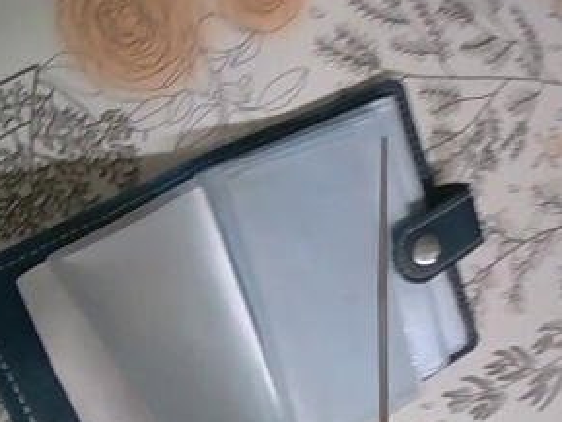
closer: the spot at pixel <483, 201> or the spot at pixel <193, 347> = the spot at pixel <193, 347>
less depth (the spot at pixel <524, 387> vs the spot at pixel <310, 319>) = the spot at pixel <310, 319>
Euclidean the spot at pixel <310, 319>–the spot at pixel <524, 387> = 4.6 inches
the spot at pixel <207, 304> camera depth = 8.7 inches
depth reading for the spot at pixel <424, 34> = 10.5 inches
the spot at pixel <281, 80> z-depth = 9.5 inches
